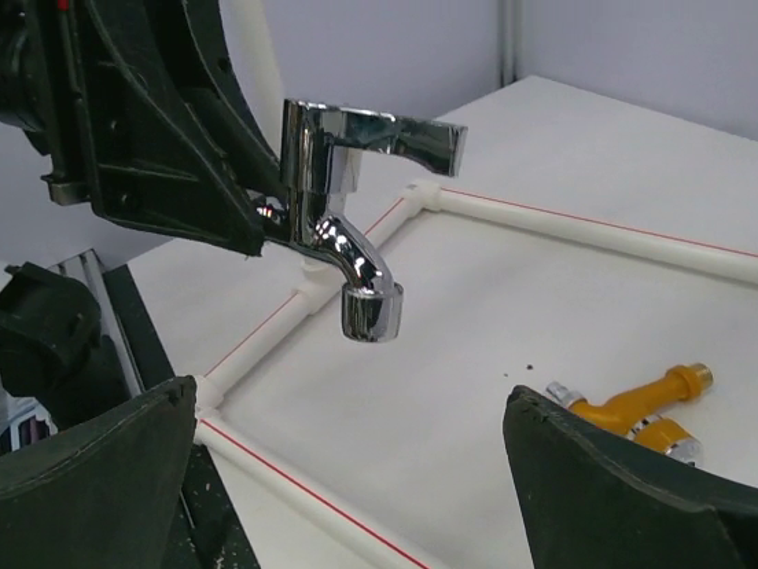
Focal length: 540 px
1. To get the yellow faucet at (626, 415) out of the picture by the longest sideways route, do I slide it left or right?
left
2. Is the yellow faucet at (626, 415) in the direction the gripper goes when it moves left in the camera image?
no
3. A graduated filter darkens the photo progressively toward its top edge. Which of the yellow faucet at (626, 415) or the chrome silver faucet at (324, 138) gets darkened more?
the chrome silver faucet
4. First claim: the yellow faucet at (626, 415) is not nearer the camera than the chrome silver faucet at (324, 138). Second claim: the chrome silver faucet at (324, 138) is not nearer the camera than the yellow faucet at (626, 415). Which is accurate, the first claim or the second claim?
the first claim
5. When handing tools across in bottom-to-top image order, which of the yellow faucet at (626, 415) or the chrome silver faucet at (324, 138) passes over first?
the yellow faucet
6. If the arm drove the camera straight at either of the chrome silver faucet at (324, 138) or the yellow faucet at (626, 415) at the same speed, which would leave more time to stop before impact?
the yellow faucet
